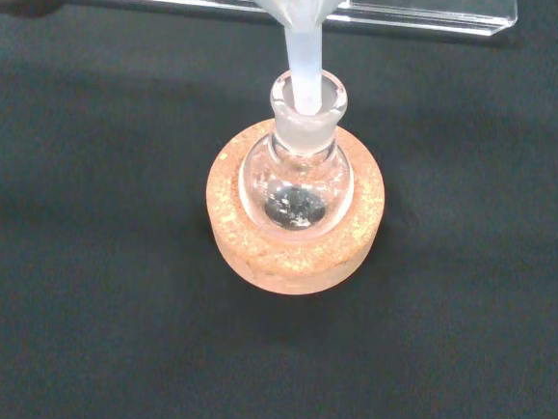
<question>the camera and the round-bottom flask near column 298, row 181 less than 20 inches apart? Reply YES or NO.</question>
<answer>YES.</answer>
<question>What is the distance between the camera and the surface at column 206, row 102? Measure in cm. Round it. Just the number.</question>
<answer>31</answer>
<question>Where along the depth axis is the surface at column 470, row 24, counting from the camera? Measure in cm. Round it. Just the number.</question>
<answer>33</answer>
